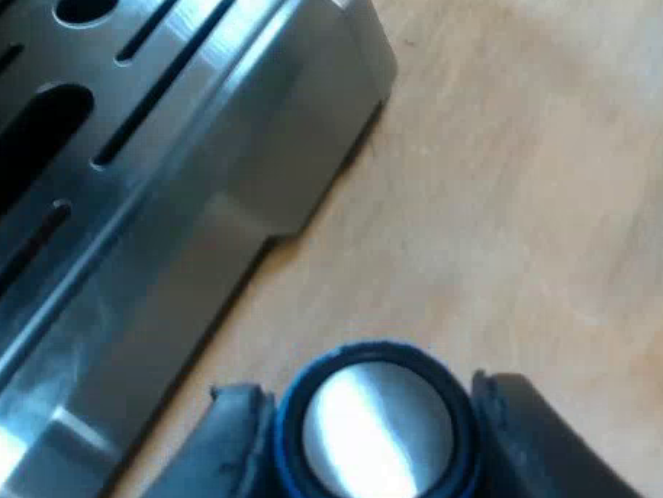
What's the depth of the blue tamper at (x=376, y=439) in this frame (inches)? Number only.
=> 4.1
Quick one: depth of pixel (x=392, y=64) (inches)? Number only.
=> 11.0
How distant is the wooden worktop at (x=596, y=173) from pixel (x=19, y=344) (inches)? Number only.
=> 6.9
Which one's nearer, pixel (x=319, y=381) or pixel (x=241, y=26)?
=> pixel (x=319, y=381)
Say the depth of pixel (x=200, y=67). (in inches) Number only.
=> 9.2
Camera-to-pixel (x=19, y=344) range (inches)? Number only.
=> 7.6
